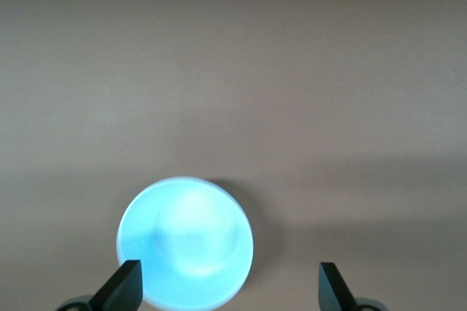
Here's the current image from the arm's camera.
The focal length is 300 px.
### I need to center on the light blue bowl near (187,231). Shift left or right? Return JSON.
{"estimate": "left"}

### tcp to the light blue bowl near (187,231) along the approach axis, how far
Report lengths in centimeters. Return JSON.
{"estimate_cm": 14}

